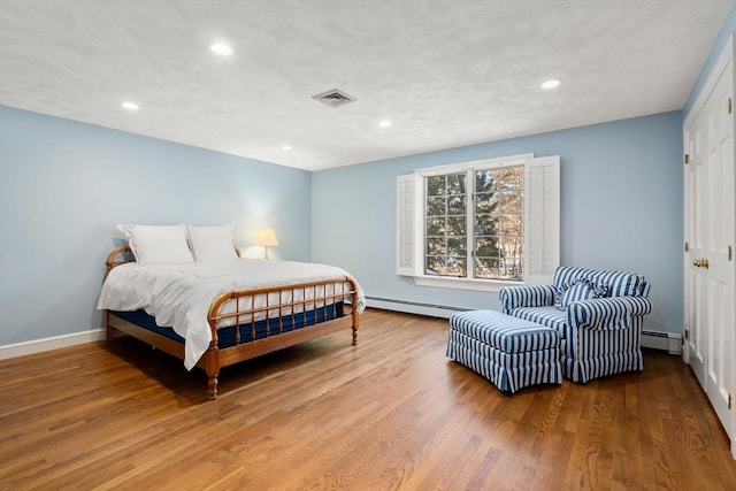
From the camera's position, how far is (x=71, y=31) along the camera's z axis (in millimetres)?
2123

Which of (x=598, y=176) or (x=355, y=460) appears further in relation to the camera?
(x=598, y=176)

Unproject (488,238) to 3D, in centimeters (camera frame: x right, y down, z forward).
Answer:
(156, -9, 461)

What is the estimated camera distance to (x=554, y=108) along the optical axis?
11.0ft

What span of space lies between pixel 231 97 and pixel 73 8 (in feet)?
4.09

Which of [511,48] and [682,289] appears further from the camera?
[682,289]

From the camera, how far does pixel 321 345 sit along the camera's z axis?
12.5 feet

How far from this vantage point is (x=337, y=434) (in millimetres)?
2092

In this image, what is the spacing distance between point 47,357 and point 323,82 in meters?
3.65

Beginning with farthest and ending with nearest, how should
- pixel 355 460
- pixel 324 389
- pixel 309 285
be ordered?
pixel 309 285, pixel 324 389, pixel 355 460

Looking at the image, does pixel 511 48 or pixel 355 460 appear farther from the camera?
pixel 511 48

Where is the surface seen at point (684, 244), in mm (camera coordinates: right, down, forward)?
(2923, -11, 3271)

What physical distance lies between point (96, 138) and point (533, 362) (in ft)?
15.9

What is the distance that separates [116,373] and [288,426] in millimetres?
1852

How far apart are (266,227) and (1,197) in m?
2.97

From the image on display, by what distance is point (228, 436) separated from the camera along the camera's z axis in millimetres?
2061

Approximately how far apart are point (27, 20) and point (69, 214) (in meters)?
2.29

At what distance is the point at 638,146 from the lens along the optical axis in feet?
11.6

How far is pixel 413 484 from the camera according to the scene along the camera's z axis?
5.43ft

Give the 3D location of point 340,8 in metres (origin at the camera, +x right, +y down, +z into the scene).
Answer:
(-0.15, -1.27, 1.91)

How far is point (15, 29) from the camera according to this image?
2094 mm

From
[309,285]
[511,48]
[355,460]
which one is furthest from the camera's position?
[309,285]

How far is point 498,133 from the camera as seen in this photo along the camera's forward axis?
13.6 ft
